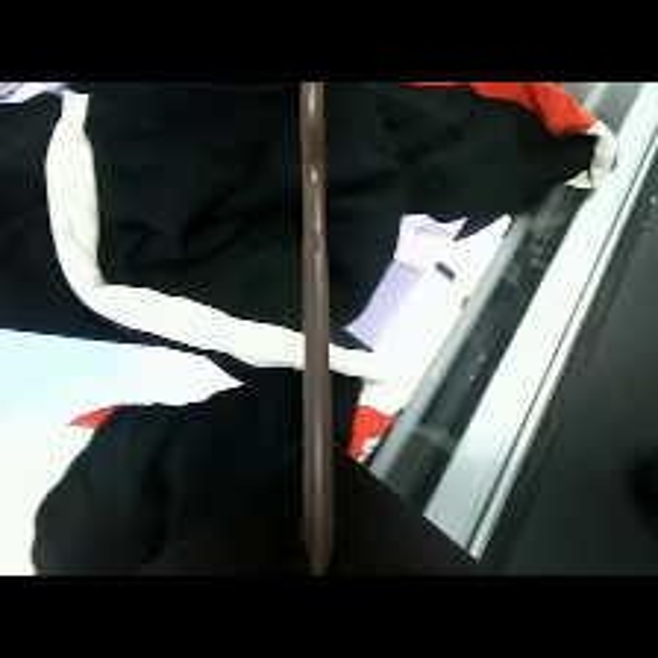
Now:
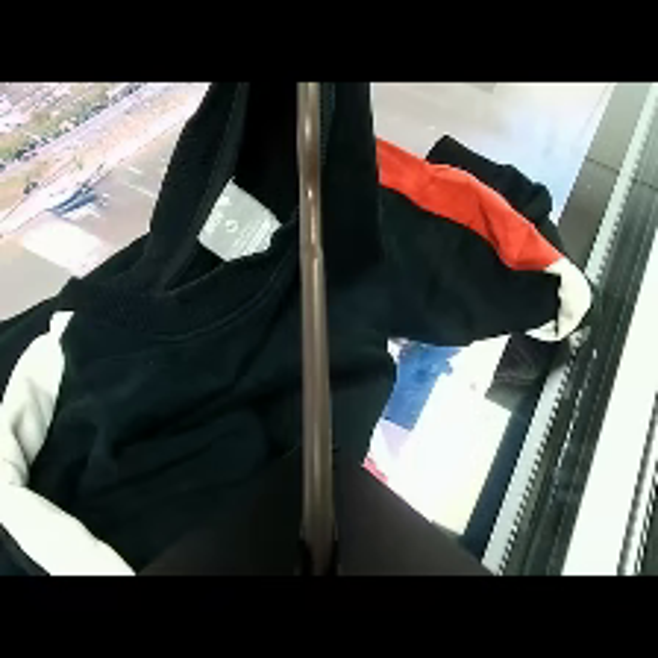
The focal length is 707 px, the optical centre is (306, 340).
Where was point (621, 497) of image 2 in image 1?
[579, 271]
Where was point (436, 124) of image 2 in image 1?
out of view
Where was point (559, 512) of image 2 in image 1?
[532, 273]
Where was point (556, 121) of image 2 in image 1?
out of view
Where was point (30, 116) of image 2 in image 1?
out of view
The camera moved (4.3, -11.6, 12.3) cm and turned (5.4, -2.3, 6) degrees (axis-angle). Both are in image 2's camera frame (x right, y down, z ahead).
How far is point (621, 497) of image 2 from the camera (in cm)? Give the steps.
Match in image 1: (579, 271)
Lens distortion: small
Without the rotation = (579, 271) rotated by (-5.4, 2.3, -6) degrees = (605, 307)
Parallax in y = 307 - 497 = -190 px
Pixels from centre = 307 - 340 = -33 px
Depth = (focal length * move down - pixels from centre * move ahead) / parallax = (707 * (-11.6) - (-33) * 12.3) / (-190) = (-8201.2 - (-405.9)) / (-190) = -7795.3 / (-190) = 41.0 cm
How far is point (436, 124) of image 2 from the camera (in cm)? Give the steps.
Match in image 1: out of view, so can't triangulate
Depth: about 59.3 cm
